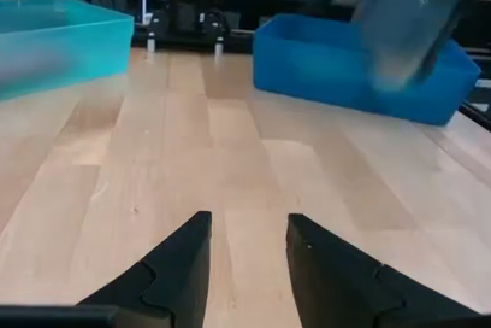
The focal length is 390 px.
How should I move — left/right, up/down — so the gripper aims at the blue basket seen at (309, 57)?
right 4.1 in; up 0.6 in
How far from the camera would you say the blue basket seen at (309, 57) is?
18.0 in
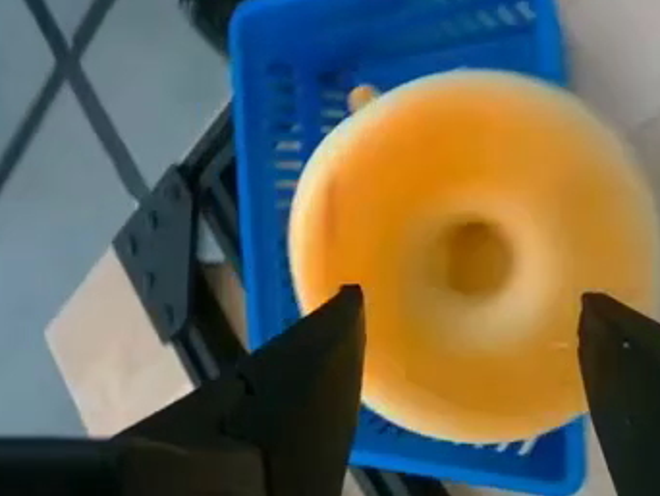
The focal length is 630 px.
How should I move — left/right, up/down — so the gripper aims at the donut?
right 0.1 in; up 0.4 in
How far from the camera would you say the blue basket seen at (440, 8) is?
8.0 in
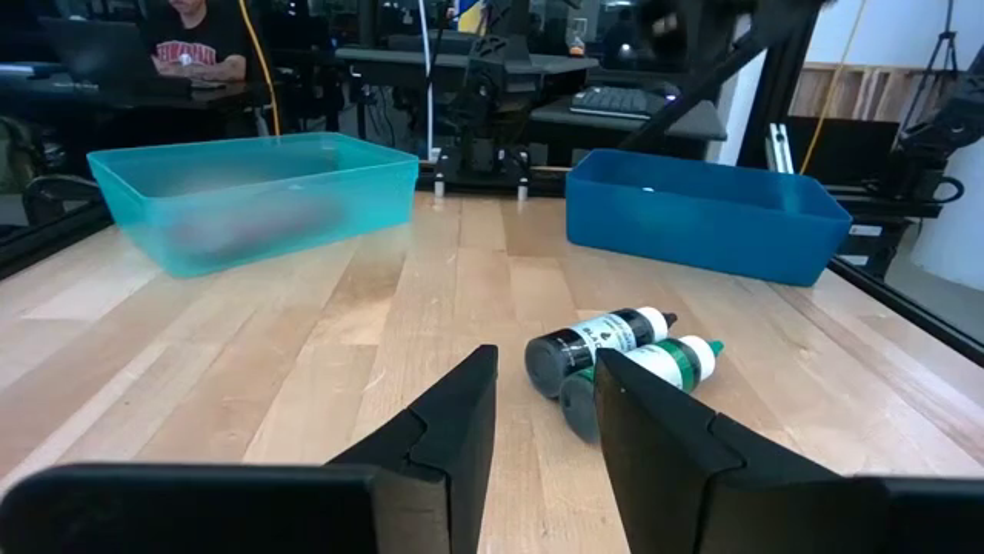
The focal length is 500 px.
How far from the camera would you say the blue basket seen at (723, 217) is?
17.7 in
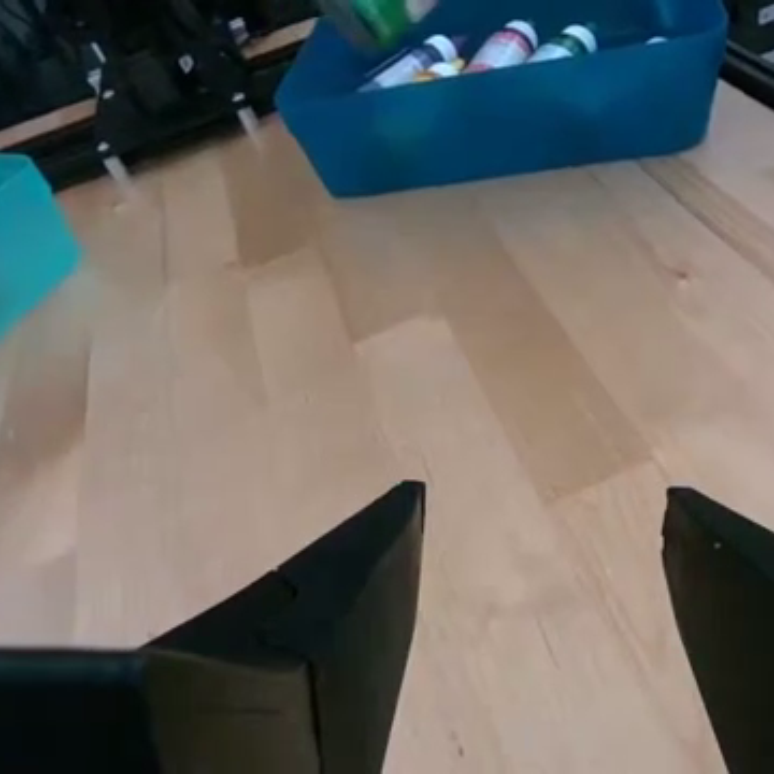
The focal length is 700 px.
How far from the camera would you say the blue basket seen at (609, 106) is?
15.3 in
